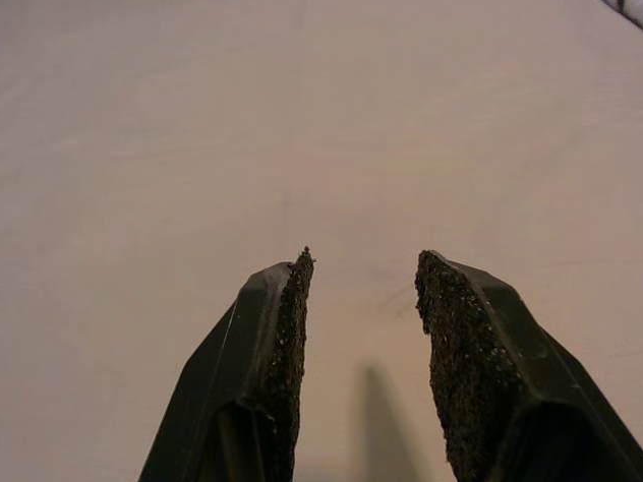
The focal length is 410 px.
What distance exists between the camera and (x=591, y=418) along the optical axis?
5.6cm

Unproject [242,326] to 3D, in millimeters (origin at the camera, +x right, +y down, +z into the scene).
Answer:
(-13, 14, 70)

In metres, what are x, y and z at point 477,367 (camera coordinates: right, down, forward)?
(0.026, 0.021, 0.068)

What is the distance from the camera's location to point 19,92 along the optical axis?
0.349 m

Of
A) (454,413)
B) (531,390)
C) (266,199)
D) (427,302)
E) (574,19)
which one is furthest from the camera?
(574,19)

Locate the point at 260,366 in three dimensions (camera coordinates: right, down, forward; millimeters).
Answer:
(-9, 19, 63)

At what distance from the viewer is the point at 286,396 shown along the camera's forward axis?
0.066m

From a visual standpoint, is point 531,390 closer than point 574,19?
Yes

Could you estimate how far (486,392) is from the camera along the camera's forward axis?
0.065m

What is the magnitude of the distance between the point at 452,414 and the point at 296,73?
11.45 inches

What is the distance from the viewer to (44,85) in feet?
1.157

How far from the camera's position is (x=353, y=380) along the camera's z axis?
13.0cm

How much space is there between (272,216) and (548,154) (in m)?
0.153

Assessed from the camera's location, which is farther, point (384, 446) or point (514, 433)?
point (384, 446)

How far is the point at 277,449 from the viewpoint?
0.209ft

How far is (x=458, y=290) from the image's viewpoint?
7.8cm

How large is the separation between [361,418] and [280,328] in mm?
72

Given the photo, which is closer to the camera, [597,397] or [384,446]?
[597,397]

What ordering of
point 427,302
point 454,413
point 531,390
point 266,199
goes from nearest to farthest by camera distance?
point 531,390
point 454,413
point 427,302
point 266,199

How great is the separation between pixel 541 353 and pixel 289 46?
0.359 meters

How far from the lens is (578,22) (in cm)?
33.9
